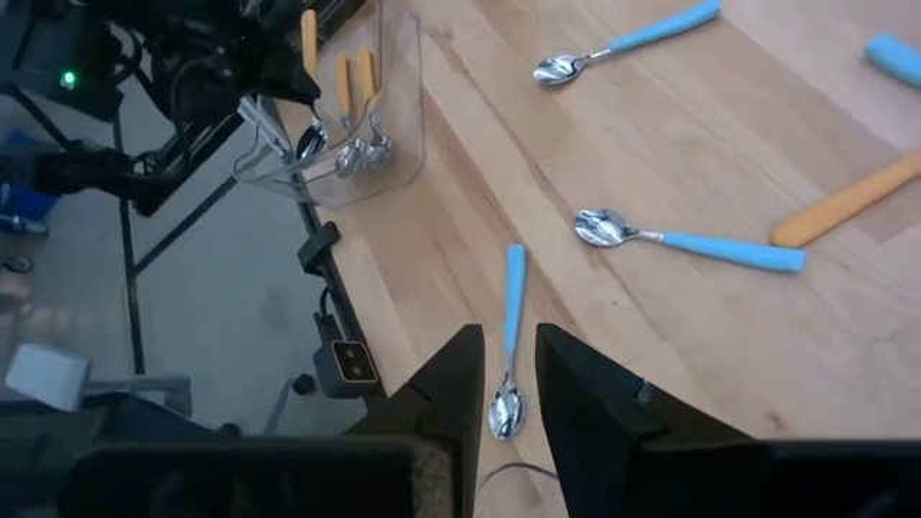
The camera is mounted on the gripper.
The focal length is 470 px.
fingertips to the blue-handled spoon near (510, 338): 11.1 in
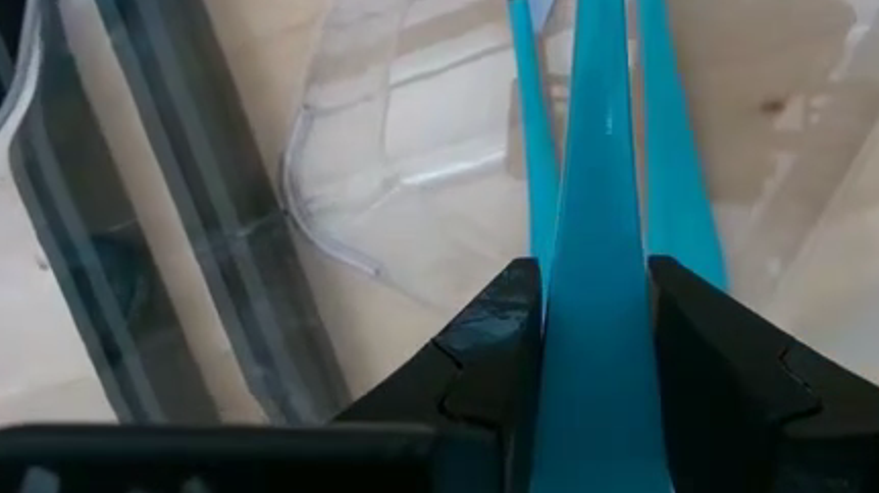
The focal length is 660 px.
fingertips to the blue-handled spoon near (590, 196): 1.0 in
